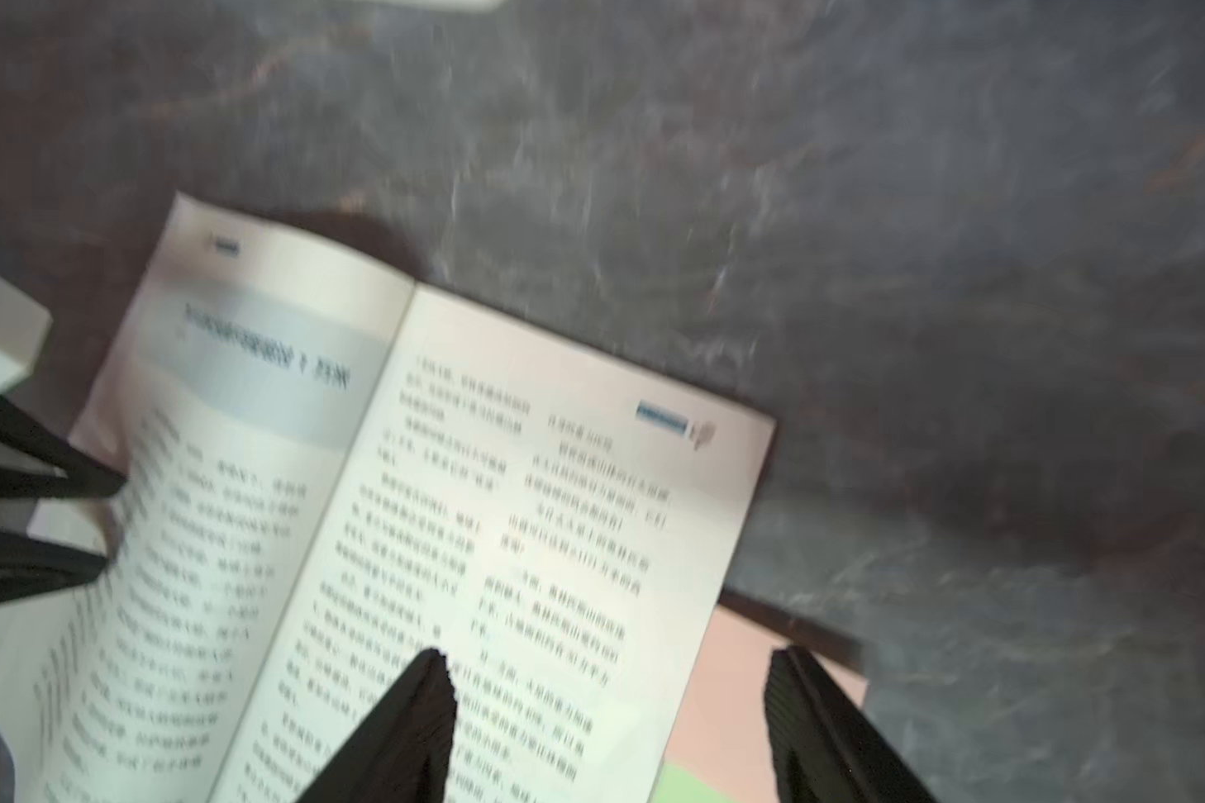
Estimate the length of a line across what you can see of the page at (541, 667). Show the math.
True size ≈ 17.3 cm
Endpoints: (301, 575), (673, 718)
Apparent size = √((673 - 301)² + (718 - 575)²) = 399 px
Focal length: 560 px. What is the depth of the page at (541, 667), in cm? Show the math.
Distance from the camera = focal length × true size / apparent size = 560 × 17.3 / 399 = 24.3 cm
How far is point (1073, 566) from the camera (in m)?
0.19
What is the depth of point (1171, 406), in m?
0.19
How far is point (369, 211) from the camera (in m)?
0.29
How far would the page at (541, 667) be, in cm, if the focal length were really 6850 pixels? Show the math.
Distance from the camera = focal length × true size / apparent size = 6850 × 17.3 / 399 = 297.0 cm
